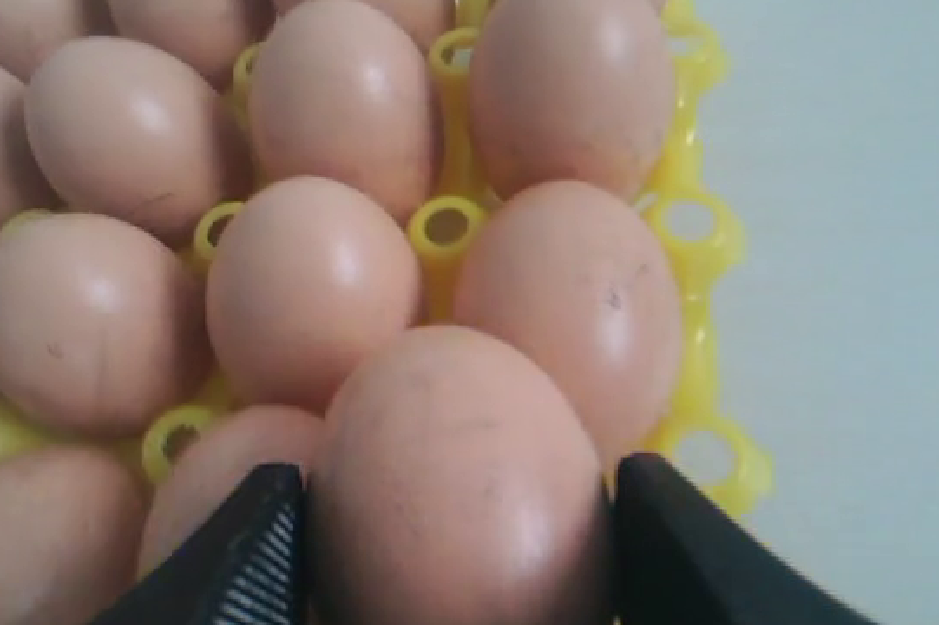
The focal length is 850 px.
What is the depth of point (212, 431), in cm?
14.5
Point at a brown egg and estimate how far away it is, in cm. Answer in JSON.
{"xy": [462, 540], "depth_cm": 9.6}
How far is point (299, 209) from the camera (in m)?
0.155
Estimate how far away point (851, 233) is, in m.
0.214
